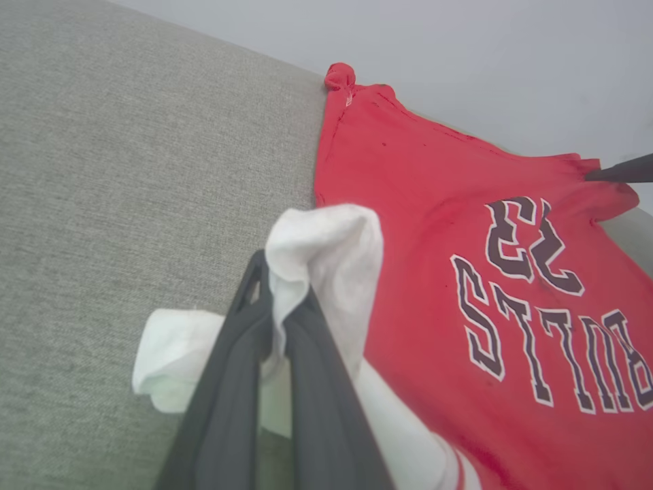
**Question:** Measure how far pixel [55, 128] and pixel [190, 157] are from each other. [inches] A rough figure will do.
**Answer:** Approximately 3 in.

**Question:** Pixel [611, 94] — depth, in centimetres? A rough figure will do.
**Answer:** 61 cm or so.

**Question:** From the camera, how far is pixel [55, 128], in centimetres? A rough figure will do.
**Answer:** The camera is 16 cm from pixel [55, 128].

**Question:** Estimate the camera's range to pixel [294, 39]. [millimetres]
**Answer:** Estimated at 502 mm.

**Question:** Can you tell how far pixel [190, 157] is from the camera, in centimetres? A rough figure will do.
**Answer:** The depth is 19 cm.

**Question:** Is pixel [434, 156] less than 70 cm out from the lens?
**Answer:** yes

